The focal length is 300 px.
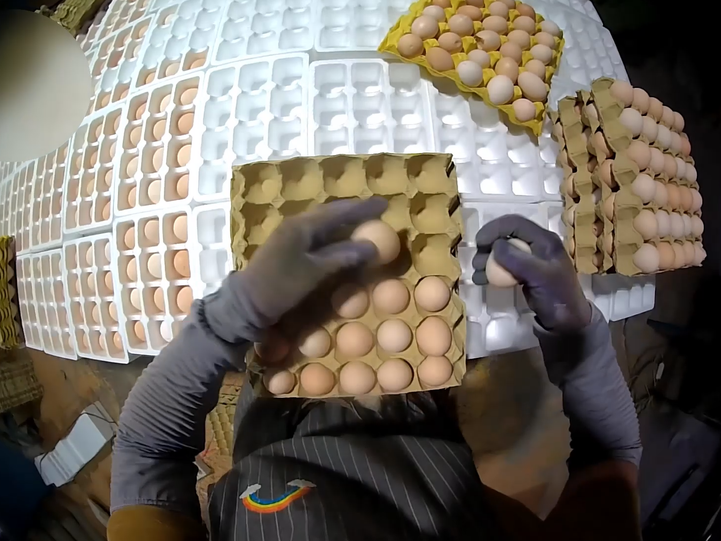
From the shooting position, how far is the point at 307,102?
1.318 feet

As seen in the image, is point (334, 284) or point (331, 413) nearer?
point (334, 284)

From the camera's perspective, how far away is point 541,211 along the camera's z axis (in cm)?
43.6

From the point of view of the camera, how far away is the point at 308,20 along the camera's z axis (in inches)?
15.45

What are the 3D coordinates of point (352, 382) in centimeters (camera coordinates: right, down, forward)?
(-1.0, 13.2, 34.3)

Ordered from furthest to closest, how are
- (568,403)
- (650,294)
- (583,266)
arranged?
(650,294), (583,266), (568,403)

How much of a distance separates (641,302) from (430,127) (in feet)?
1.941

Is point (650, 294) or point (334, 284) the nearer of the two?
point (334, 284)

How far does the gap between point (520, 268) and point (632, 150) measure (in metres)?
0.278

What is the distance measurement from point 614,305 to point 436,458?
0.496m

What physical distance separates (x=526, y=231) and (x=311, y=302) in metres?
0.238

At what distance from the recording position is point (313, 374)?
1.139ft

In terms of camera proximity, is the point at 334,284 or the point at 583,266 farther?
the point at 583,266

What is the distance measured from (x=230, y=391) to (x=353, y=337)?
526 mm

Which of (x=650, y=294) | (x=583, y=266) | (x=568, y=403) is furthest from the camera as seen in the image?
(x=650, y=294)

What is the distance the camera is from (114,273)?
0.405m

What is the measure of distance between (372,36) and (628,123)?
1.419 feet

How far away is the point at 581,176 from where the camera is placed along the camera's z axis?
361 millimetres

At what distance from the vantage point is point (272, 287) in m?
0.242

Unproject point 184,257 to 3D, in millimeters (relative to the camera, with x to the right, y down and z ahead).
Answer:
(-276, -19, 417)

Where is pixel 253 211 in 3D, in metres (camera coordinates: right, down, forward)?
(-0.129, -0.070, 0.343)

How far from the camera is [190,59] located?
0.398 metres

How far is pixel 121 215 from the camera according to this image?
1.311 ft
